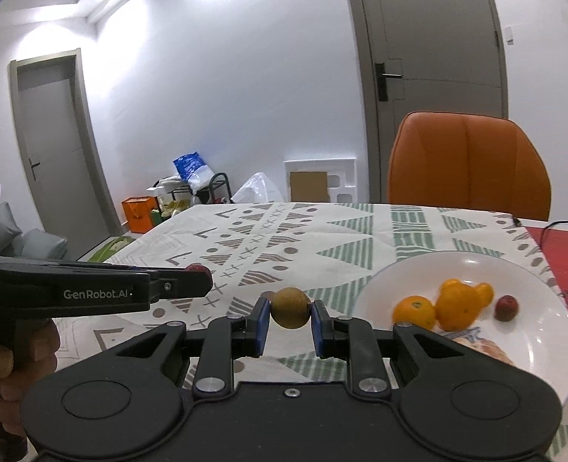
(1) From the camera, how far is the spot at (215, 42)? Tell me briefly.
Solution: The camera depth at the spot at (215, 42) is 5.1 feet.
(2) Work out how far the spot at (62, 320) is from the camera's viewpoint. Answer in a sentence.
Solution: From the viewpoint of this photo, the spot at (62, 320) is 1.0 feet away.
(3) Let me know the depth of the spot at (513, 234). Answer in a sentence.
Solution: Looking through the camera, the spot at (513, 234) is about 1.0 feet away.
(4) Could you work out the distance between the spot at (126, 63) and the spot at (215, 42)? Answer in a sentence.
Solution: The spot at (126, 63) and the spot at (215, 42) sit about 3.3 feet from each other.
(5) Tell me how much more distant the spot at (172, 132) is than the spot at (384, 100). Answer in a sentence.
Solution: How much farther the spot at (172, 132) is than the spot at (384, 100) from the camera: 2.0 feet.
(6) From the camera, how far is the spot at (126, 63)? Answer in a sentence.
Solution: The spot at (126, 63) lies at roughly 6.0 feet from the camera.
